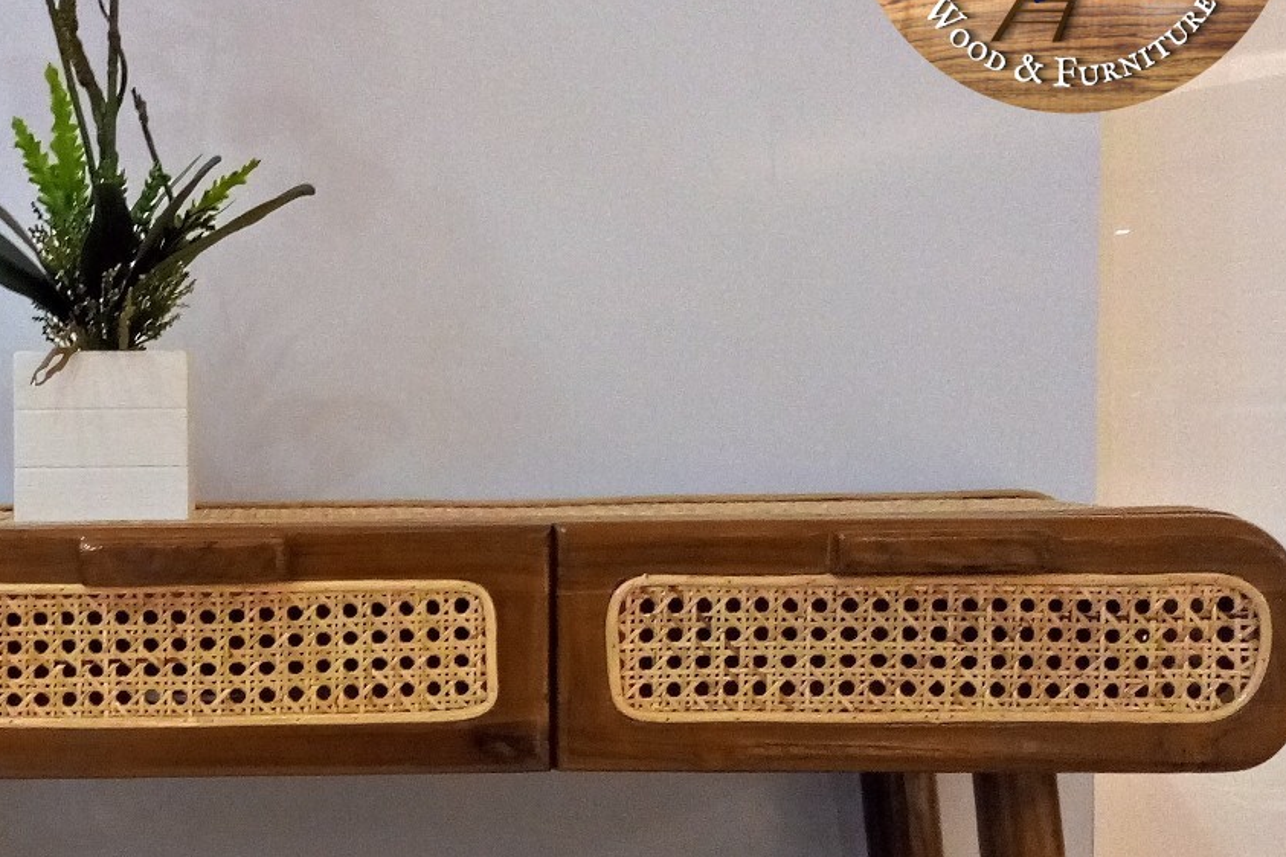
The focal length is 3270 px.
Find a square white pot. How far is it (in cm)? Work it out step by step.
Pixel: (104, 439)
Edge pixels: (16, 449), (189, 429)
Size in pixels = √((189 - 16)² + (449 - 429)²) = 174 px
Physical size ≈ 10.1 cm
Depth = focal length × physical size / size in pixels = 3270 × 10.1 / 174 = 189.8 cm
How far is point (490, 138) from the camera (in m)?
2.122
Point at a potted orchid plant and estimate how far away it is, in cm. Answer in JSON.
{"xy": [96, 112], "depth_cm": 194.8}
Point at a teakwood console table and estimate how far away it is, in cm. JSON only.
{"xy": [211, 702], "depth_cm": 174.5}
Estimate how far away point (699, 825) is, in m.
2.144
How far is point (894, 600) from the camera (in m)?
1.730
